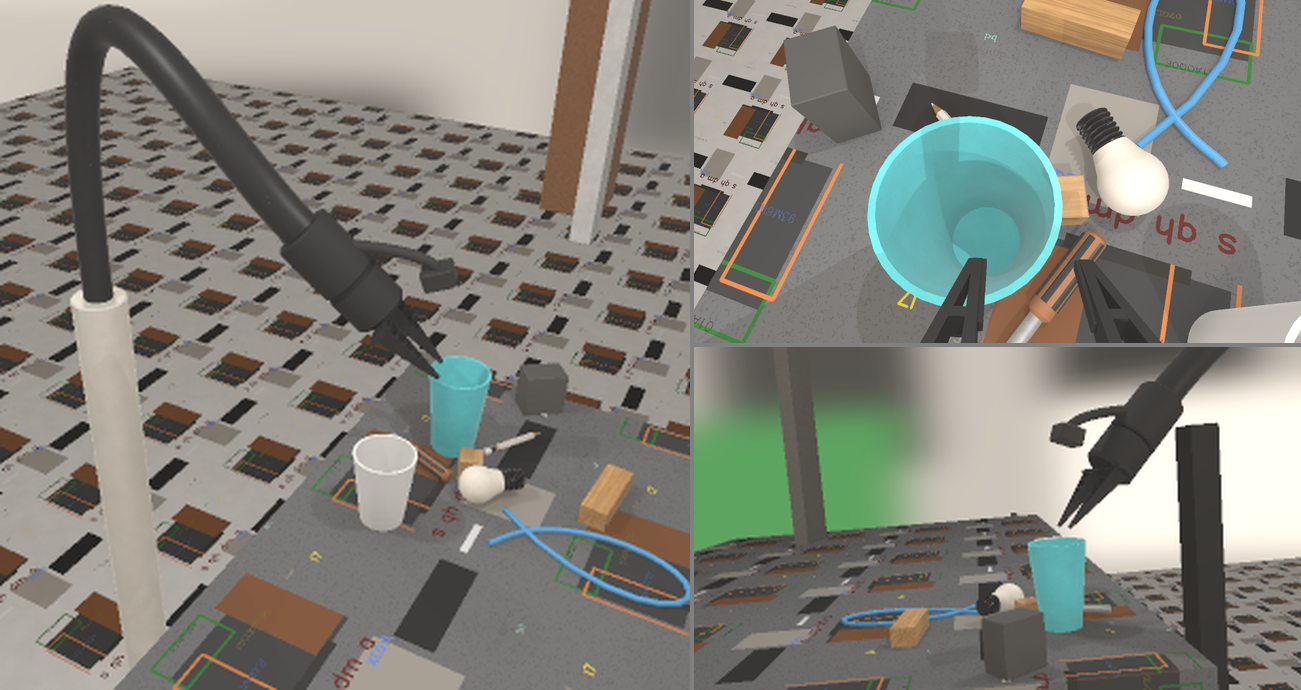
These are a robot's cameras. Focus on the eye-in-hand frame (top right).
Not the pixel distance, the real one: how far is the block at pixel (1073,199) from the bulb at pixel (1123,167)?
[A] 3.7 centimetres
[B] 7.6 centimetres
A
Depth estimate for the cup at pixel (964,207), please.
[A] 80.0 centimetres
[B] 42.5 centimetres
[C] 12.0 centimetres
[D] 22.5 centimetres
D
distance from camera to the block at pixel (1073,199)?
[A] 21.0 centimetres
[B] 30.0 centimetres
A
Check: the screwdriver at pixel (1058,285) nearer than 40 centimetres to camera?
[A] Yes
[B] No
A
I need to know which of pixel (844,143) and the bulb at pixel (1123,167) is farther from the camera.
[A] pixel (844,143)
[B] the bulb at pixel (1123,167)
A
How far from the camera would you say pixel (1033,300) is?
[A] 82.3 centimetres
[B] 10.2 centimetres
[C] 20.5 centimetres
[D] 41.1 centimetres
C
